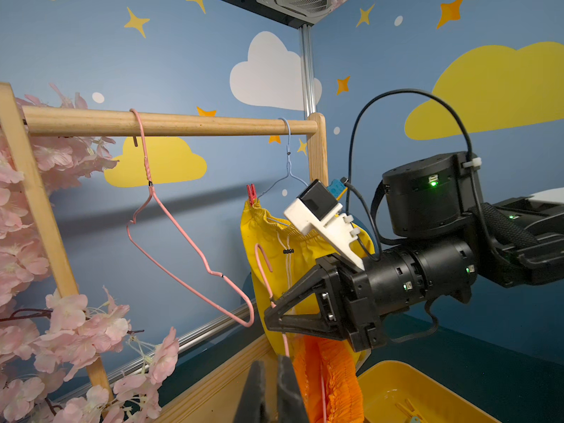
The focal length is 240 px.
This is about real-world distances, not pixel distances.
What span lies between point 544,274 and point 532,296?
54.3cm

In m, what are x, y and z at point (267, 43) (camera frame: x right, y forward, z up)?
(-0.048, 0.758, 0.474)

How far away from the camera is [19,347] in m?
0.238

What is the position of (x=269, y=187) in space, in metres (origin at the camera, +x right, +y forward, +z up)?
(-0.045, 0.799, 0.069)

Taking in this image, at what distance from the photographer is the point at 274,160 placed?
32.09 inches

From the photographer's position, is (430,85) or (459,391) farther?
(430,85)

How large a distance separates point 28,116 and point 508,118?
825 millimetres

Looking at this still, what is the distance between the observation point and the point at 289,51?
0.818 metres

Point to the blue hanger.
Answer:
(288, 152)

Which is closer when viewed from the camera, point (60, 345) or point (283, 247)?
point (60, 345)

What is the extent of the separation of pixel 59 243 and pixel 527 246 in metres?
0.445

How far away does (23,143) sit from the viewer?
0.721 feet

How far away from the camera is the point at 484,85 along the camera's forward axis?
0.584m

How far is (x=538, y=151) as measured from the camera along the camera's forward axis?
54.4 cm

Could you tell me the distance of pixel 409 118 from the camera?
69.5 centimetres

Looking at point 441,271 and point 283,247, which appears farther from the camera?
point 283,247

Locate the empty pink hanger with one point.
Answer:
(188, 243)

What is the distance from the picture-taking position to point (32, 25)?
0.425m

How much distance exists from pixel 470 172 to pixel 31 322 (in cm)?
48.5
